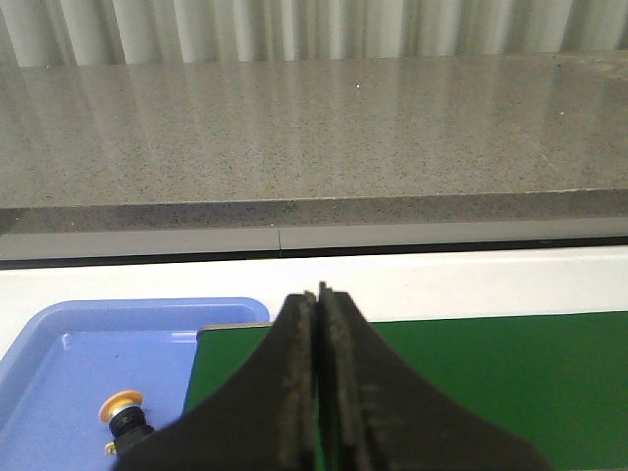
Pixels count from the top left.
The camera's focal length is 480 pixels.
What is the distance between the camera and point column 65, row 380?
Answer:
Roughly 48.7 cm from the viewpoint.
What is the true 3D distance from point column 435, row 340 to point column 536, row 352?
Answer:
About 8.5 cm, straight-line.
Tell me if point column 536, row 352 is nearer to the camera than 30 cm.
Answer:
no
